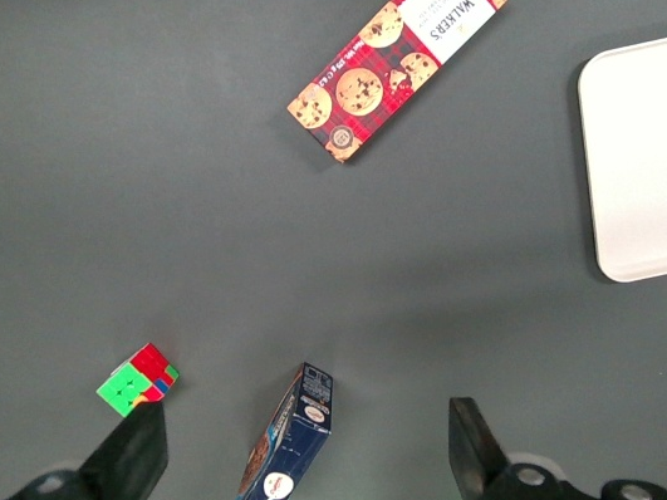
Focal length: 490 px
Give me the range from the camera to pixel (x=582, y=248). 19.8 in
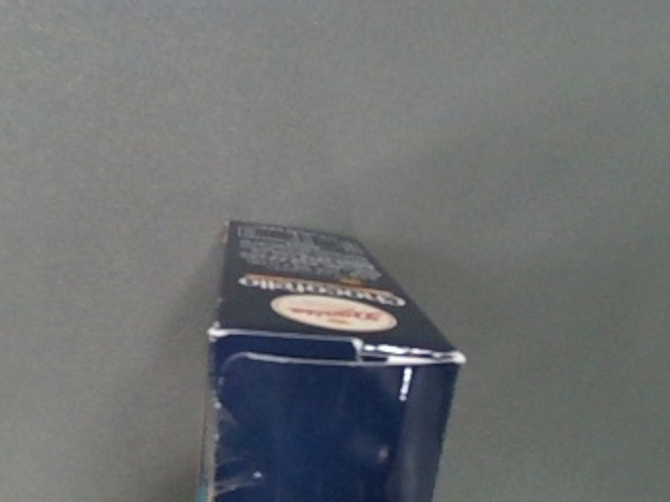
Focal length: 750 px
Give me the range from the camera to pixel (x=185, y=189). 9.6 in
